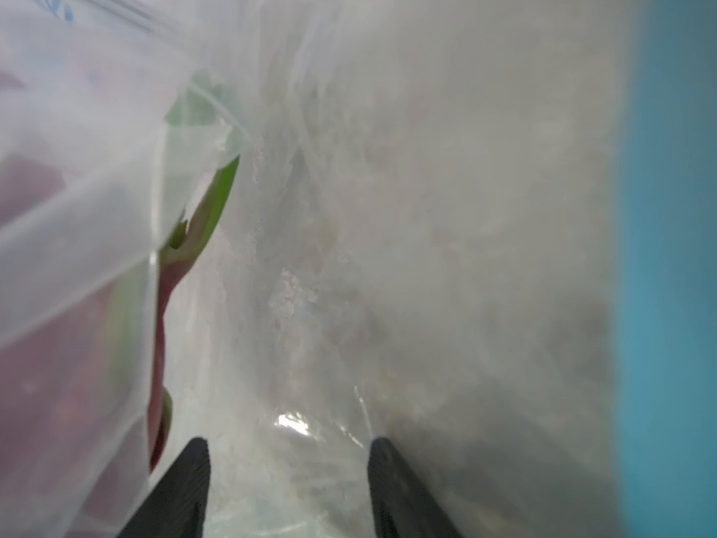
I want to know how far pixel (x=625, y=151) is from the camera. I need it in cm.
7.2 cm
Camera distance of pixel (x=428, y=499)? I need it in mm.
76 mm
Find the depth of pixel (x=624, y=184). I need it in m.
0.072 m
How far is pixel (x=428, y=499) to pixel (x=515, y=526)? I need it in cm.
1.8 cm
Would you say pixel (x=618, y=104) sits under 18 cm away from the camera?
yes
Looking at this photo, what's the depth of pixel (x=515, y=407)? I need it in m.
0.080 m
